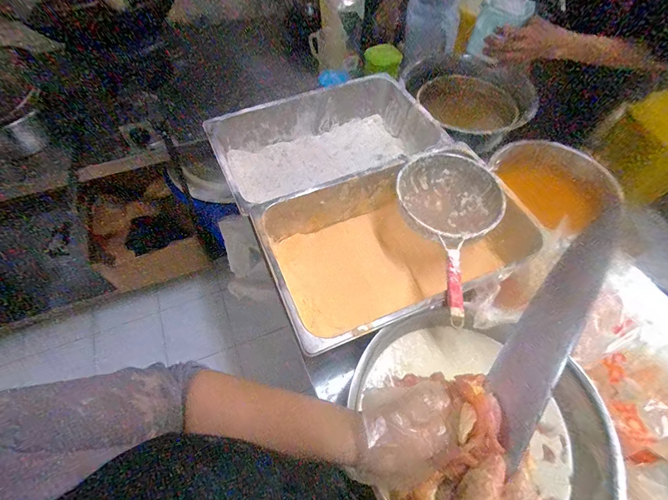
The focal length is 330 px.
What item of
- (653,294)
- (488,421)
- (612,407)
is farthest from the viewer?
(653,294)

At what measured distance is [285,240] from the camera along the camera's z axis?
0.739 metres

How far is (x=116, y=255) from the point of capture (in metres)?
1.225

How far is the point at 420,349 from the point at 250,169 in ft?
2.087

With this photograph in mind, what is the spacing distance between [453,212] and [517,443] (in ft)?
1.837

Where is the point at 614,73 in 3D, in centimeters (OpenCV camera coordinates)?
(70.0, -44.1, 83.9)

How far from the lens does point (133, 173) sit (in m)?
0.981

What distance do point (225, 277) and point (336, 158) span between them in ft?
2.125

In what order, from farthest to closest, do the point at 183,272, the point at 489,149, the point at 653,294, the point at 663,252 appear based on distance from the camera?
the point at 663,252, the point at 183,272, the point at 489,149, the point at 653,294

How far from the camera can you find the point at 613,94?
35.02 inches

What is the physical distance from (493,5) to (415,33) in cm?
35.8

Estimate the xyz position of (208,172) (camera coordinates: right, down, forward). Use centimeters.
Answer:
(-40.9, -25.1, 105.2)

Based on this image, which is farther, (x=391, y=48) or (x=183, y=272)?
(x=183, y=272)

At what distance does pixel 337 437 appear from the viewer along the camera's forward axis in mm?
318

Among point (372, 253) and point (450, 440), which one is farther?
point (372, 253)

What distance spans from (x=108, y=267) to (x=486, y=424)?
1391mm

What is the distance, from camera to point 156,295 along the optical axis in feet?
4.326

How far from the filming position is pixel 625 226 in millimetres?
1717

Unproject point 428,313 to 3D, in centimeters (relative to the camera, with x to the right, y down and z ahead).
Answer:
(16.3, 11.0, 56.5)

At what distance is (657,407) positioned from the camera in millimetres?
507

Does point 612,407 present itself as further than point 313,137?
No

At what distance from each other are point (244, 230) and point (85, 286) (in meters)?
0.652

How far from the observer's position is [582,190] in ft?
2.725
